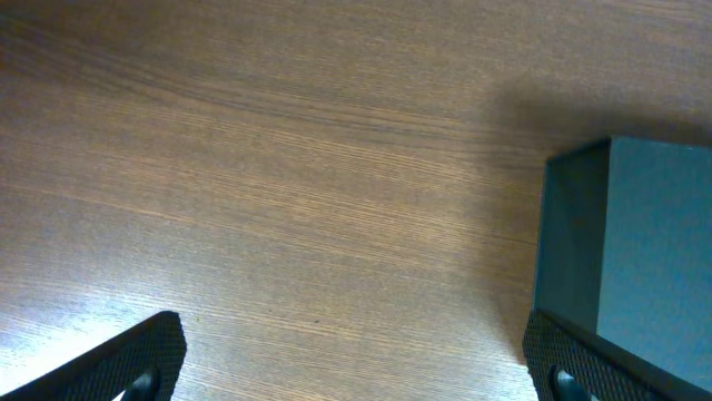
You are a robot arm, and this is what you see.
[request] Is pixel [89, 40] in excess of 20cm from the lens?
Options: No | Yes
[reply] Yes
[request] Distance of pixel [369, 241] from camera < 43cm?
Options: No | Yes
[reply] Yes
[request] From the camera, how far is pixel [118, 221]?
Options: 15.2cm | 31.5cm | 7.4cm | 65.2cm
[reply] 31.5cm
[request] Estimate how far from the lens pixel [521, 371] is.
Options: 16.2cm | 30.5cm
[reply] 30.5cm
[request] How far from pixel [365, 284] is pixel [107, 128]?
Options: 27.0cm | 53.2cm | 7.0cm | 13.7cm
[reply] 27.0cm
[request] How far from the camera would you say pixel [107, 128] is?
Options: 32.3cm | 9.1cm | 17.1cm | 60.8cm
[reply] 32.3cm
